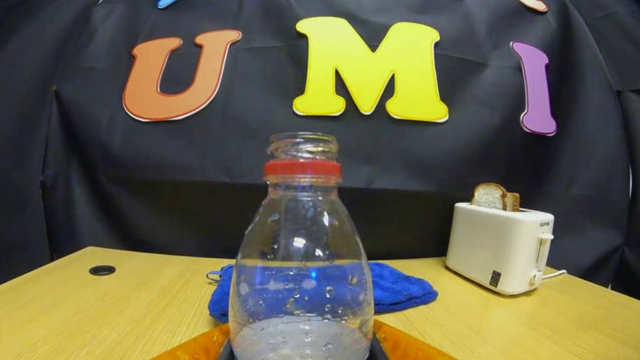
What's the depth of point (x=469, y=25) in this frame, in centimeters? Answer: Maybe 58.4 cm.
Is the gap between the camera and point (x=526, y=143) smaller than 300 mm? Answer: Nope.
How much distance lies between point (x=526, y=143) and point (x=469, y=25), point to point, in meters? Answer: Somewhere around 0.385 m.
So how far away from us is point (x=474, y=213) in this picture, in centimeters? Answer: About 45.7 cm.
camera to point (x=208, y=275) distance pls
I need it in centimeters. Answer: Depth: 42.3 cm.
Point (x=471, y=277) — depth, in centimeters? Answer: 43.1 cm.
